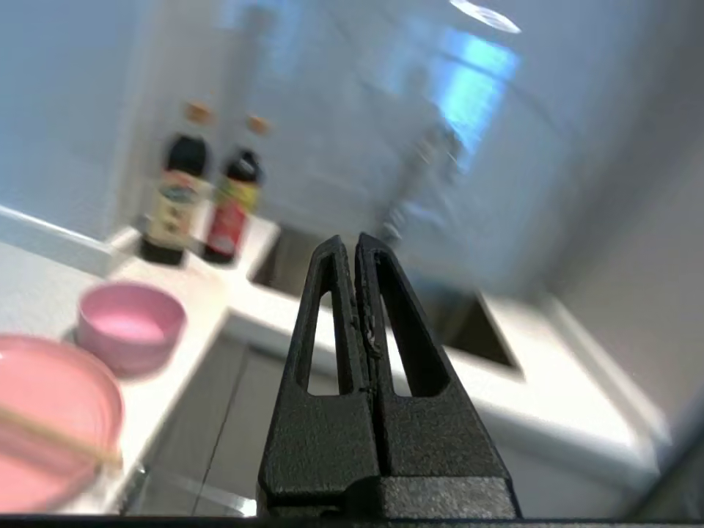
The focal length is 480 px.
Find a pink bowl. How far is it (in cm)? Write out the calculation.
Location: (133, 317)
Opposite edges: (80, 303), (173, 349)
Span in the image = sqrt((173 - 80)**2 + (349 - 303)**2) = 104 px
Physical span ~ 11.0 cm
Depth = focal length * physical span / span in the image = 480 * 11.0 / 104 = 50.8 cm
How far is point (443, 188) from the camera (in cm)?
116.1
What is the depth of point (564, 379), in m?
0.808
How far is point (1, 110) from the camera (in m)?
0.566
